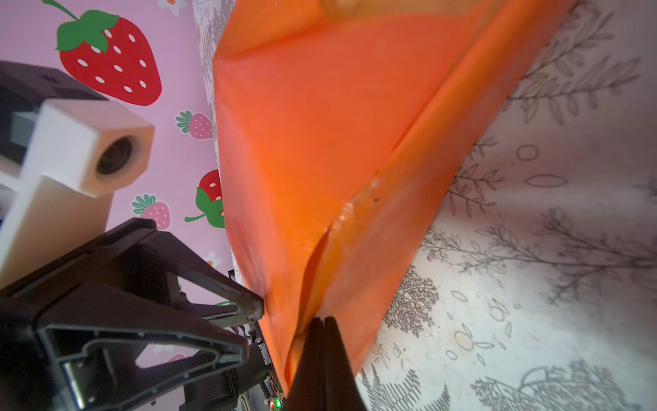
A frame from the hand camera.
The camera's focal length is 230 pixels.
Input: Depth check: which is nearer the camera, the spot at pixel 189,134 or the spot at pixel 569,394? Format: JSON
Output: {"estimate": "spot at pixel 569,394"}
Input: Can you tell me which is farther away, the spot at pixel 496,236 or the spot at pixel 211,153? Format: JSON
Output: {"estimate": "spot at pixel 211,153"}
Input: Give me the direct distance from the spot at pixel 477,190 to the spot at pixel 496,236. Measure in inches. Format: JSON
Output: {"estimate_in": 0.8}
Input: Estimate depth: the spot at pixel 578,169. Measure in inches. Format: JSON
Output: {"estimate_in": 3.0}
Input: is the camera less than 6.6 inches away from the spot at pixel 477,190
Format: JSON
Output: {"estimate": true}
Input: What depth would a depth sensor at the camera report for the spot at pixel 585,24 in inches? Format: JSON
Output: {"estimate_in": 2.8}
